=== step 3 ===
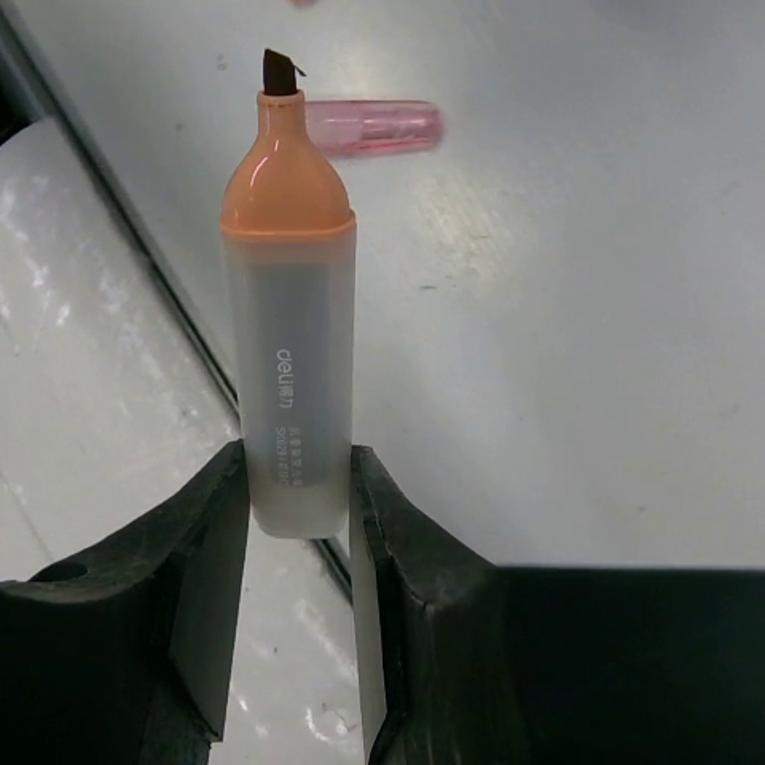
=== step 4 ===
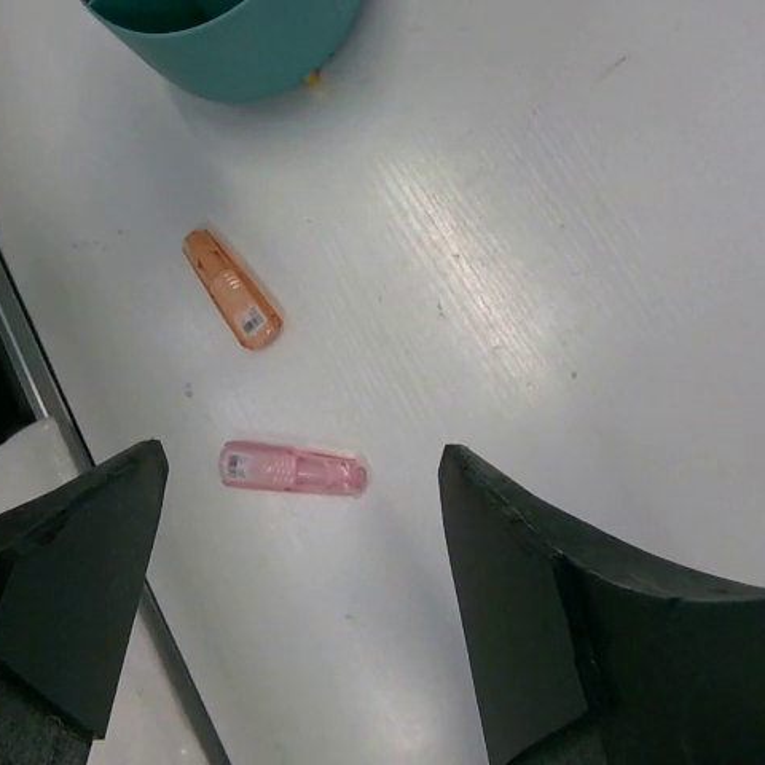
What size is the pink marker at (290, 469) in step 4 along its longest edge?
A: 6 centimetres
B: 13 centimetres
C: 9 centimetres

C: 9 centimetres

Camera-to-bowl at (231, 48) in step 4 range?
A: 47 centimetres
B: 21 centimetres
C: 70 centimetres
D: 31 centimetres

D: 31 centimetres

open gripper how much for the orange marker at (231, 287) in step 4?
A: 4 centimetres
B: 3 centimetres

B: 3 centimetres

